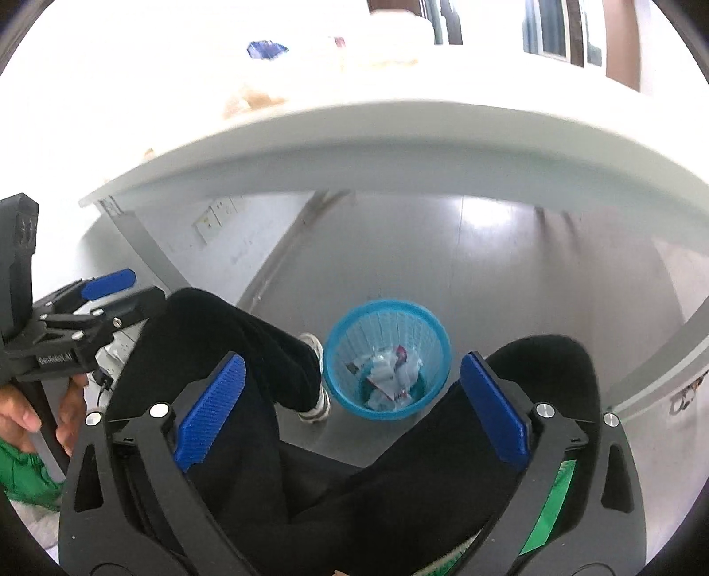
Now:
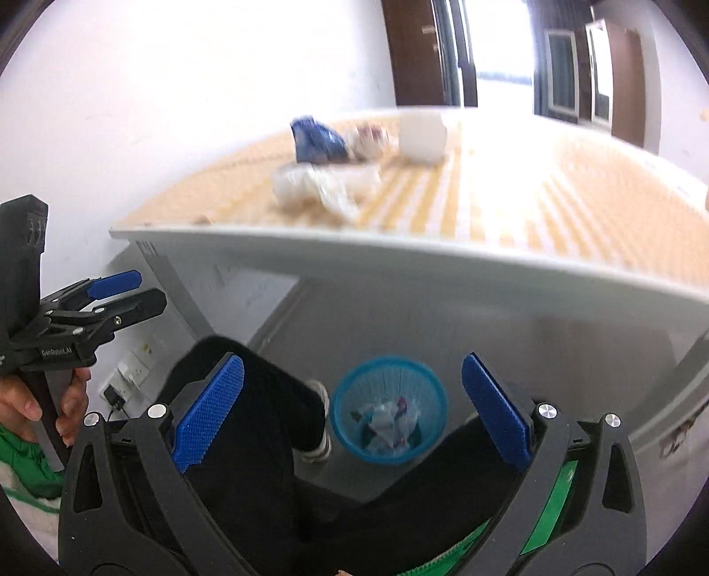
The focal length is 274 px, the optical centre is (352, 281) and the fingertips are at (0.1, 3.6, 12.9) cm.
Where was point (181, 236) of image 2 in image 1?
[133, 176]
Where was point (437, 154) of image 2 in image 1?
[410, 53]
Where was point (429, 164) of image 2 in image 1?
[402, 65]
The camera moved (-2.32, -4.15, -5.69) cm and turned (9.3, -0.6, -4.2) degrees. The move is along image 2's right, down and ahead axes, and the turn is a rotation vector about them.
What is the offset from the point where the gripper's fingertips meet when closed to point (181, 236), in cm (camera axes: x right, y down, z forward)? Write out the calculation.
In image 1: (133, 176)
Lens distortion: too large to triangulate
Estimated depth ≈ 27.7 cm
Right of the camera ≈ -20.4 cm
Down from the camera ≈ -5.4 cm
From the fingertips = (right, down, depth) - fingertips = (-20.4, -5.4, 27.7) - (0.1, 3.6, 12.9) = (-20.5, -9.0, 14.8) cm
Between the fingers? no
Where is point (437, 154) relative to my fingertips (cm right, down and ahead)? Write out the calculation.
In image 1: (410, 53)
Lens distortion: too large to triangulate
Estimated depth ≈ 28.9 cm
Right of the camera ≈ 10.2 cm
Down from the camera ≈ -15.2 cm
From the fingertips = (right, down, depth) - fingertips = (10.2, -15.2, 28.9) - (0.1, 3.6, 12.9) = (10.1, -18.8, 16.0) cm
Between the fingers? no
